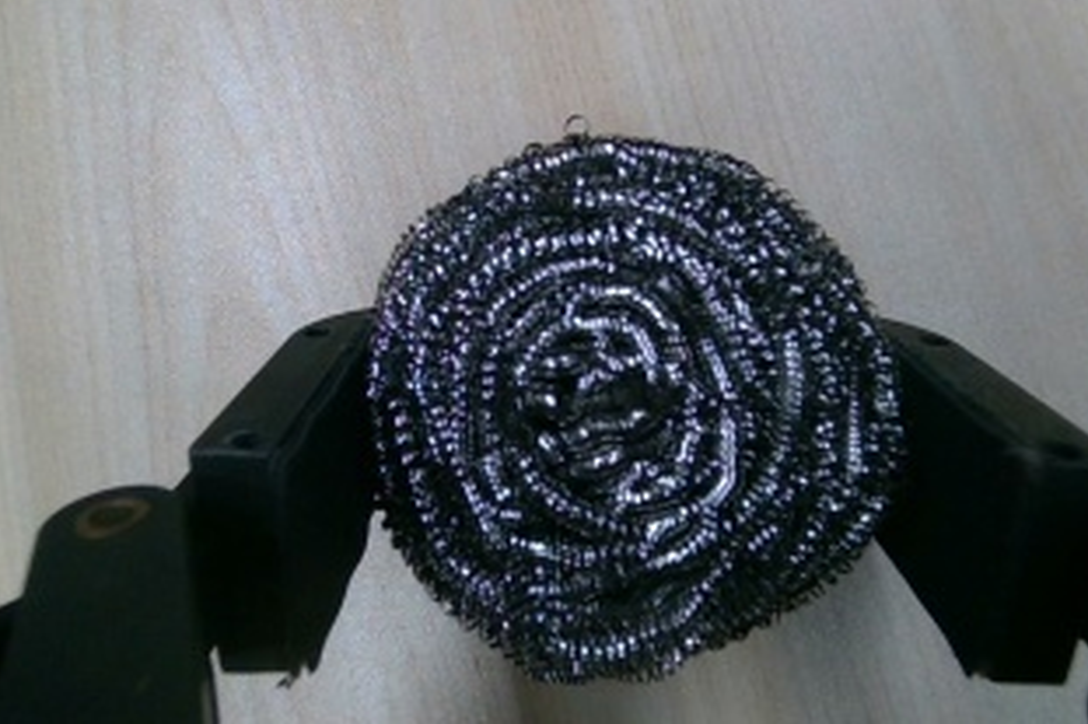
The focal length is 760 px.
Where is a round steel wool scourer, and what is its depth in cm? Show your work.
Pixel: (634, 389)
Edges: (394, 535), (849, 267)
Span in the image = √((849 - 394)² + (535 - 267)²) = 528 px
Physical span ≈ 4.9 cm
Distance from the camera = focal length · physical span / span in the image = 760 · 4.9 / 528 = 7.1 cm
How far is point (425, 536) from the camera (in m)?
0.071
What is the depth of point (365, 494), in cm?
8.2
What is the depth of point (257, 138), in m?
0.121
